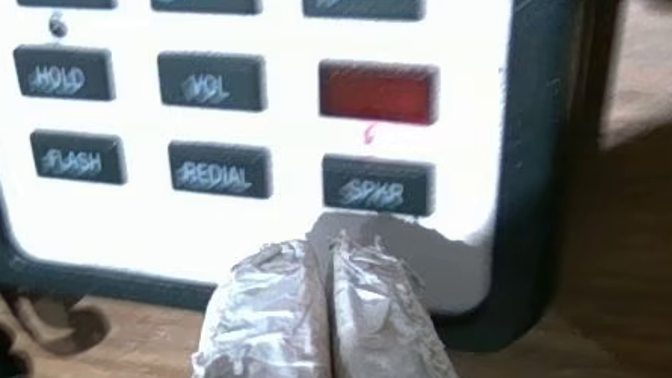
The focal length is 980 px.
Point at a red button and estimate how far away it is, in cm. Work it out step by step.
Pixel: (370, 91)
Endpoints: (321, 90), (434, 96)
Span in the image = √((434 - 321)² + (96 - 90)²) = 113 px
True span ≈ 1.4 cm
Depth = focal length · true span / span in the image = 980 · 1.4 / 113 = 12.1 cm
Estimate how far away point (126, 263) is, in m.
0.153
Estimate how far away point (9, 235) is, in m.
0.160
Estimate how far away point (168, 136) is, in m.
0.137
